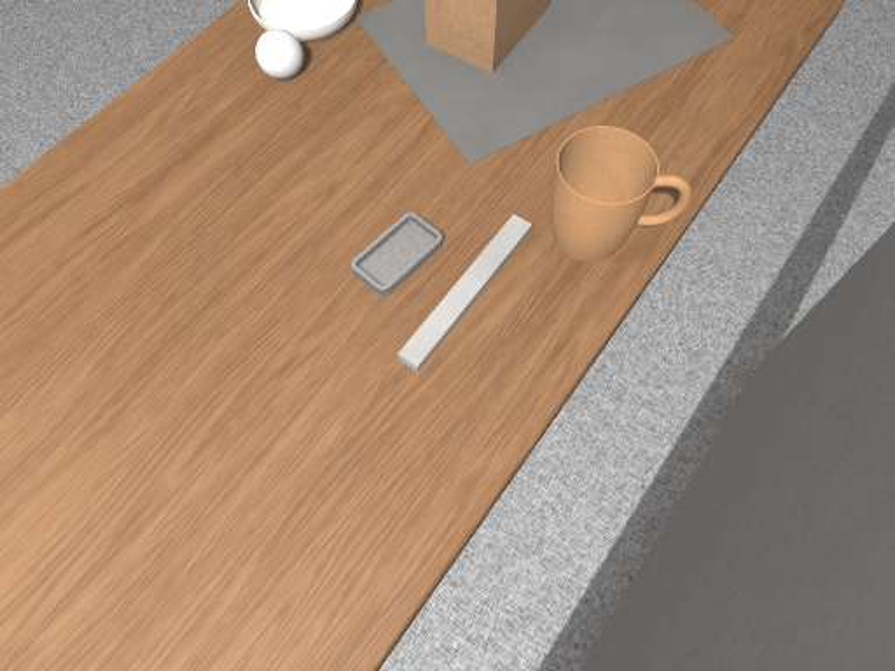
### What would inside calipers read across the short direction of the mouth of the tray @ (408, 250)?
Approx. 36 millimetres

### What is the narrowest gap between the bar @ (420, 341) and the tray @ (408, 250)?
Approx. 37 millimetres

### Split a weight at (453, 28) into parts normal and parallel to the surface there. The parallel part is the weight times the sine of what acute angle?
Approx. 90°

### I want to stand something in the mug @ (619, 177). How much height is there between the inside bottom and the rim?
Approx. 90 millimetres

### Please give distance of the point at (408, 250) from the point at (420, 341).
Approx. 96 millimetres

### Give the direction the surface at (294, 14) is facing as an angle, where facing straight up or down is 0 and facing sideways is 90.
Approx. 0°

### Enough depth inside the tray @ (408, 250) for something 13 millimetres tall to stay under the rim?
No

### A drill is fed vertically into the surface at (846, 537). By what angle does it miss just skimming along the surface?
Approx. 0°

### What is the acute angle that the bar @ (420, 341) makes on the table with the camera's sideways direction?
Approx. 54°

